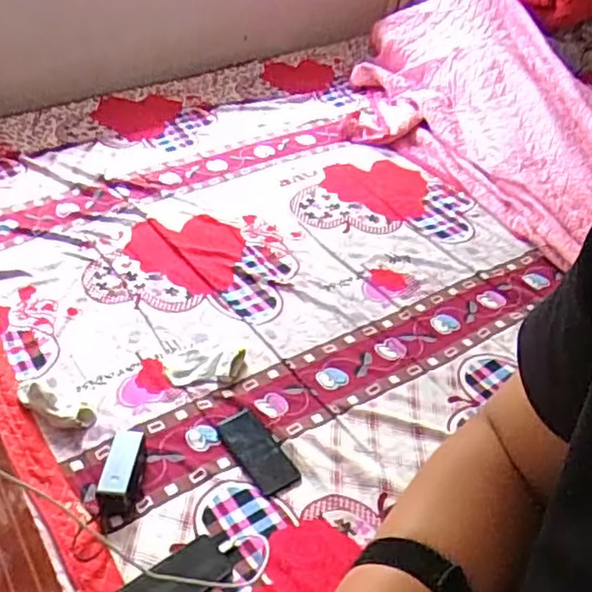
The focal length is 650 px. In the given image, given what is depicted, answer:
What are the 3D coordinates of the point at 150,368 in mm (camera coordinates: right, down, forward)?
(-278, 139, 1238)

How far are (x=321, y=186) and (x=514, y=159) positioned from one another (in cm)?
53.8

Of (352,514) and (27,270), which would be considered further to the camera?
(27,270)

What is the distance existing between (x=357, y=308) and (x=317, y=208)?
0.403m

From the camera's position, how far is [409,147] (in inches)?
78.93

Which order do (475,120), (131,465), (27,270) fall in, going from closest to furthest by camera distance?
(131,465) < (27,270) < (475,120)

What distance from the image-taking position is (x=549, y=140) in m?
1.784

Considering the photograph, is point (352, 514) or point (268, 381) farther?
point (268, 381)

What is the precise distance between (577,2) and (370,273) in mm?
1686

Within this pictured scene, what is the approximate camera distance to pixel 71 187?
5.513 feet

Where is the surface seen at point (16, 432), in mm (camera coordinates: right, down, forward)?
(-477, 233, 1105)

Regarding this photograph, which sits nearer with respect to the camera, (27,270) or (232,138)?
(27,270)

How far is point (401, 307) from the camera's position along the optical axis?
1423 millimetres

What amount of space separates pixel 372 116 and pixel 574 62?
86.4cm

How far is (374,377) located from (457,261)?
1.483ft

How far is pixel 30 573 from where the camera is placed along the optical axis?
0.893 metres

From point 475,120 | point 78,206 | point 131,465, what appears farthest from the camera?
point 475,120

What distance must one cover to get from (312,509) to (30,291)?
76.9 cm

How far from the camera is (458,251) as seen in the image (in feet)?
5.304

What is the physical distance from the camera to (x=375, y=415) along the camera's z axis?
1.187 metres

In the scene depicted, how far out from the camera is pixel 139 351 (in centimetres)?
126.9

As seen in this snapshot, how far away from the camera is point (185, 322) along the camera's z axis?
134.1 centimetres

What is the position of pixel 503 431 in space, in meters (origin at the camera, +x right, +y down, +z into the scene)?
(0.129, 0.084, 0.402)
